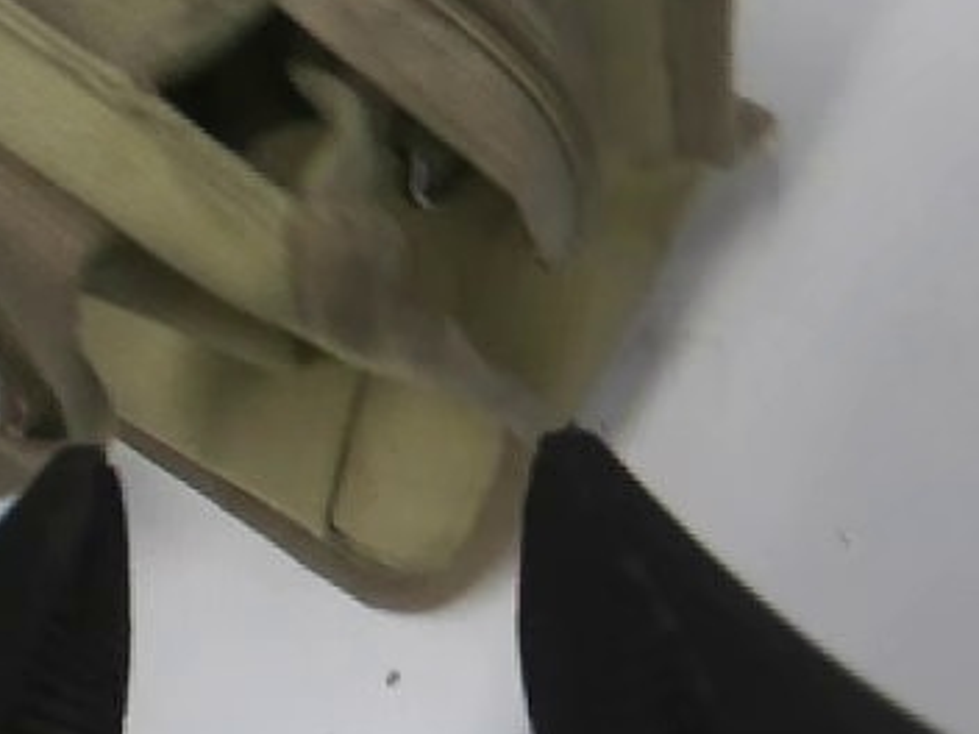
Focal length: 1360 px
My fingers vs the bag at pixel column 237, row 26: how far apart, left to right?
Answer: 0.4 inches left.
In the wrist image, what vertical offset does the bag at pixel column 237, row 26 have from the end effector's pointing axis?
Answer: 1.3 inches up.
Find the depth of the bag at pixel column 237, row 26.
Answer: 6.3 inches.
